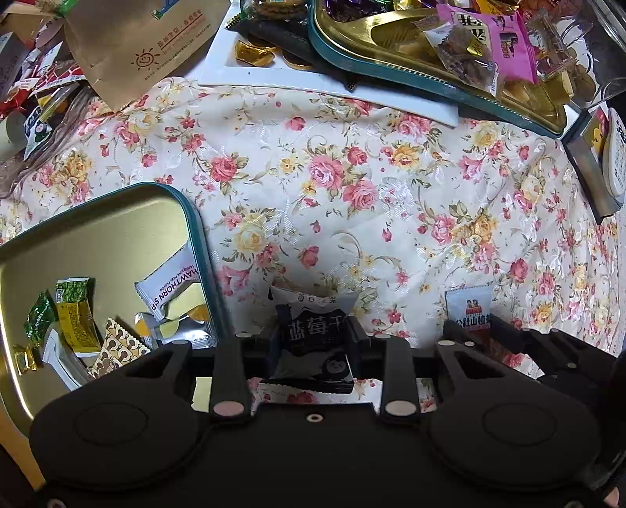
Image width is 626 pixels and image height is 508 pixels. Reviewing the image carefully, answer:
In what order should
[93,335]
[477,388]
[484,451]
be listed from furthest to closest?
[93,335] > [477,388] > [484,451]

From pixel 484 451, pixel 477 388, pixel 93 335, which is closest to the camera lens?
pixel 484 451

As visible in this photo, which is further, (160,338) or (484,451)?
(160,338)

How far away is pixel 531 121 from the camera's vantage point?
0.678 feet

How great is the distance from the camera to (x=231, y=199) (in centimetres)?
21.3

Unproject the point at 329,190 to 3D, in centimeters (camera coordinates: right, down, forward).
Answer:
(1.0, -4.9, 22.0)

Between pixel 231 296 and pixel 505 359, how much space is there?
25.9 cm

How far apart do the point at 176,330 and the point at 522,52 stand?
38.8 cm

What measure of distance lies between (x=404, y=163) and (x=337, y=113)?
68mm

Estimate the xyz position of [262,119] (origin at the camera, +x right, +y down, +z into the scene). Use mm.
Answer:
(-42, -106, 209)

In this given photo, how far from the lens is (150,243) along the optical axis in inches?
8.07

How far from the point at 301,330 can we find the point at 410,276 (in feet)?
0.378

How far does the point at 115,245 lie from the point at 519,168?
36.7 cm

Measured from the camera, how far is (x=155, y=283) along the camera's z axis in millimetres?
194

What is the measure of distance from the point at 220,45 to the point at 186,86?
5.1 centimetres

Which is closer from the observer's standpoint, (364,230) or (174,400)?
(174,400)

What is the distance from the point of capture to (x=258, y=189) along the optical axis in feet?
0.704

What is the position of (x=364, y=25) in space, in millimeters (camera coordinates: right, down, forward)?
(34, -163, 158)

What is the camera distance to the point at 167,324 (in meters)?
0.189

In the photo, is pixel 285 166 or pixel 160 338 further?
pixel 285 166

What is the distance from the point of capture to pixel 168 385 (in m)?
0.064

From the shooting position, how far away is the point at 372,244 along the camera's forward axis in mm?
221

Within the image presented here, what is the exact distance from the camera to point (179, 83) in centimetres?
19.5
